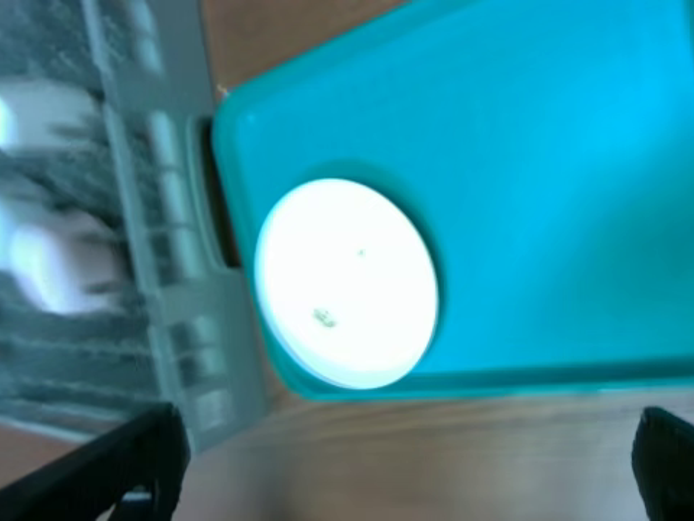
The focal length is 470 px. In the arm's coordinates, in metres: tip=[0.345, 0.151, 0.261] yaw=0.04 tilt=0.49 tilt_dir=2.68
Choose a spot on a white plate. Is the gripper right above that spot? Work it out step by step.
White plate: at (346, 281)
Where the gripper would land: (571, 240)
Error right in the image ≈ -0.186 m
Error up in the image ≈ -0.050 m
Image right, in the arm's axes = (cos(yaw), sin(yaw)) = (cos(0.04), sin(0.04)) = (0.999, 0.040)
Image up, in the arm's axes = (-sin(yaw), cos(yaw)) = (-0.040, 0.999)
Move = error right × image right + error up × image up = -0.186 × (0.999, 0.040) + (-0.050) × (-0.040, 0.999) = (-0.184, -0.057) m
Goal = tip + move = (0.345, 0.151) + (-0.184, -0.057) = (0.161, 0.094) m
Length of the move = √((-0.184)² + (-0.057)²) = 0.193 m
Lined up (within 0.02 m)? 0.193 ≥ 0.02, so no
